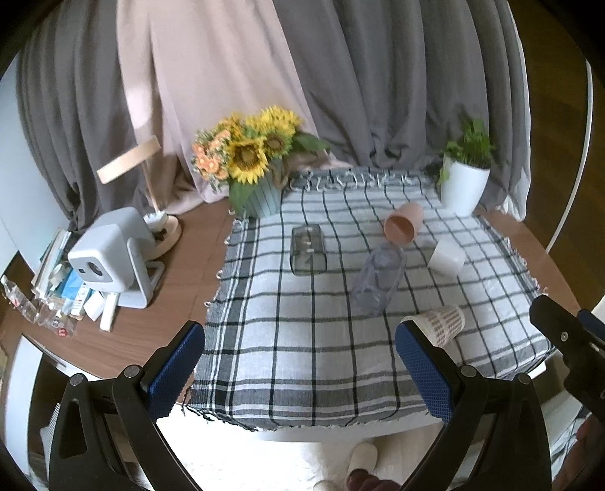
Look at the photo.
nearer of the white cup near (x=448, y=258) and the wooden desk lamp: white cup
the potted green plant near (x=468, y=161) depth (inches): 17
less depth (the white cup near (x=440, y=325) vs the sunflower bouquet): white cup
